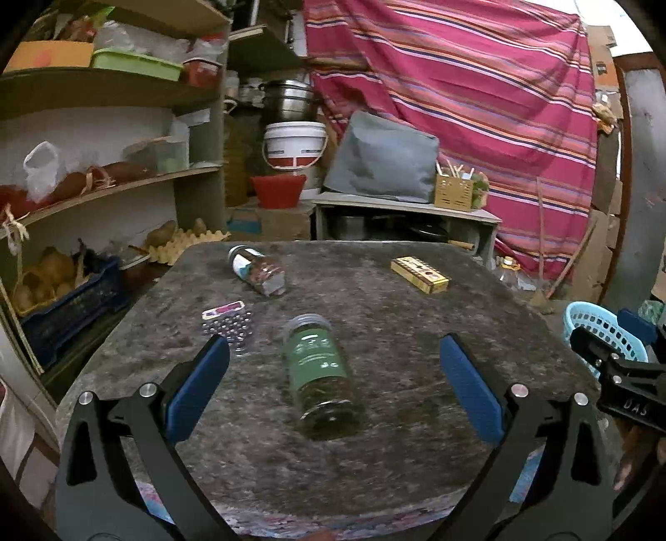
Operator: Report the depth value at the spot at (447, 361). Give it in millimetres.
Robot: 101 mm.
Operator: When you look at this photo, can you tell me which of the two, the spot at (332, 265) or the spot at (295, 125), is positioned farther away from the camera that took it?
Robot: The spot at (295, 125).
Operator: Under 200 mm from the camera, the spot at (403, 374)? Write 1 for yes and 0 for no.
Robot: 0
Operator: Which is farther from the spot the photo was taken from, the spot at (493, 433) or the spot at (362, 60)?
Robot: The spot at (362, 60).
Operator: Camera-to-spot at (483, 356) range in millimetres?
Robot: 276 mm.
Operator: distance from the spot at (493, 433) to the spot at (447, 361) in millimetres?
Robot: 46 mm.
